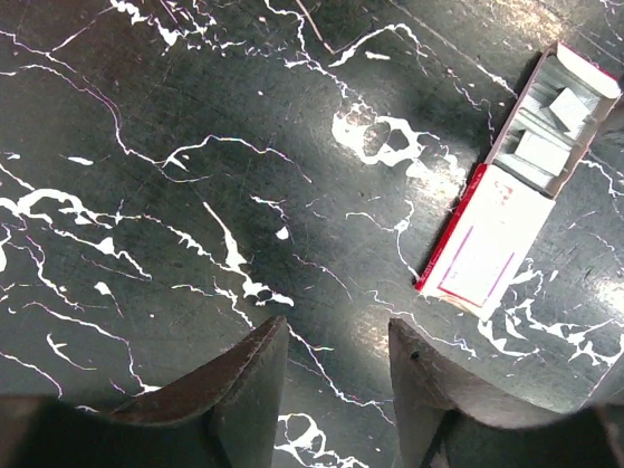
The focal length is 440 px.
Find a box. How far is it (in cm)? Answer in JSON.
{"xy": [505, 206], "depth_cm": 20.4}
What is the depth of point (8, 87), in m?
0.184
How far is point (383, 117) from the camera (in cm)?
20.1
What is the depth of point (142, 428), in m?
0.044
